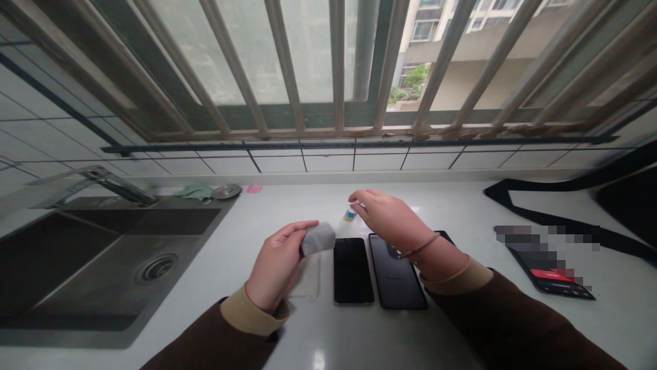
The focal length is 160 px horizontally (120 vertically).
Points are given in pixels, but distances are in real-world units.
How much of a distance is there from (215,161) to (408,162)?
591 mm

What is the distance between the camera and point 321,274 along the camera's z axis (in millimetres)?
317

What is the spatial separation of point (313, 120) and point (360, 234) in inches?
17.64

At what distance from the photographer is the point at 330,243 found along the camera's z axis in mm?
312

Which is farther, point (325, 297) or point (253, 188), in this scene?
point (253, 188)

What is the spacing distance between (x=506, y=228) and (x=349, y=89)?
23.86 inches

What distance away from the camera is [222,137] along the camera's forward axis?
1.432 feet

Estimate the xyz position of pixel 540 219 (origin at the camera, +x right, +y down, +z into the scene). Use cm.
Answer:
(51.4, 11.2, 40.8)

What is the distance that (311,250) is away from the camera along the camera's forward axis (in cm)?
29.6

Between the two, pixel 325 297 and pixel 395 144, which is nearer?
pixel 325 297

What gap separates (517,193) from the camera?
43.3 cm

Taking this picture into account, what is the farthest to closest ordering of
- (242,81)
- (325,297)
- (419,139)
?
(419,139), (242,81), (325,297)

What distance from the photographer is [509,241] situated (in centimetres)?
35.5

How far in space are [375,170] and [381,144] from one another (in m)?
0.114

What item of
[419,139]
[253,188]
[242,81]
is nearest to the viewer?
[242,81]

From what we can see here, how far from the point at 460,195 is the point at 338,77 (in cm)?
52.8

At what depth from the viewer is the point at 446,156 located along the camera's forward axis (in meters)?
0.497

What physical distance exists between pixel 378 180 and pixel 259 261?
417 millimetres

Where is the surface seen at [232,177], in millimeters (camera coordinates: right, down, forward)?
(-335, -36, 544)

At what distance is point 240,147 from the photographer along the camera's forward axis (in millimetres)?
452

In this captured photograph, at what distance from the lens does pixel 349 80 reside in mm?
451

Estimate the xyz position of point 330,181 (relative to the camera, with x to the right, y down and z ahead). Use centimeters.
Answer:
(-1.0, -1.7, 52.7)
